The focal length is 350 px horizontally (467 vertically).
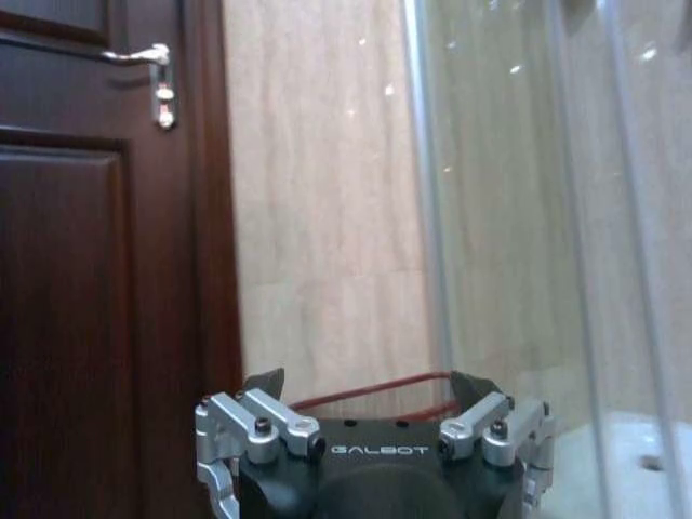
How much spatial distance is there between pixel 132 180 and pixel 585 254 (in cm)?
95.0

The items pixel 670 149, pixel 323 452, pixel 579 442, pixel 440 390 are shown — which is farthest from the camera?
pixel 670 149

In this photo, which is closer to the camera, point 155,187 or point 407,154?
point 155,187

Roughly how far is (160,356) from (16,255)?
30.1 centimetres

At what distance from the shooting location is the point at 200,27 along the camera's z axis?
2.566 feet

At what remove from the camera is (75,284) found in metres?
0.724

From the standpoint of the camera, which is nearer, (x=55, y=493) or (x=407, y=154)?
(x=55, y=493)

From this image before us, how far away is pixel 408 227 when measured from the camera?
98.3cm

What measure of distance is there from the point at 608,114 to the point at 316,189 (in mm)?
606

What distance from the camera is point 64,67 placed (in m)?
0.754

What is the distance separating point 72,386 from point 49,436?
2.99 inches

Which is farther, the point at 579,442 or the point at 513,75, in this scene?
the point at 513,75

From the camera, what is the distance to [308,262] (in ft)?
2.772

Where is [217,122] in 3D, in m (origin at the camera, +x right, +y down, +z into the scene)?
(-0.293, -0.230, 0.771)

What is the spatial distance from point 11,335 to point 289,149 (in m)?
0.619

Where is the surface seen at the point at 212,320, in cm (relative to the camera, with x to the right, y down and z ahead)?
(-29.3, 9.2, 74.1)

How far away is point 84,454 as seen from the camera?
70.5 cm

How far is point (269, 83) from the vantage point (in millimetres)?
851

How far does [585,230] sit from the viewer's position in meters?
0.657

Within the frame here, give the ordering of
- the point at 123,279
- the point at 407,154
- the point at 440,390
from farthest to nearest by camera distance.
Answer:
the point at 407,154, the point at 440,390, the point at 123,279

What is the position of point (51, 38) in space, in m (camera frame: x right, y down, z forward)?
(-0.642, -0.359, 0.751)

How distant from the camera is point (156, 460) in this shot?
2.480 feet

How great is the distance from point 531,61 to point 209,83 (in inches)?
27.32
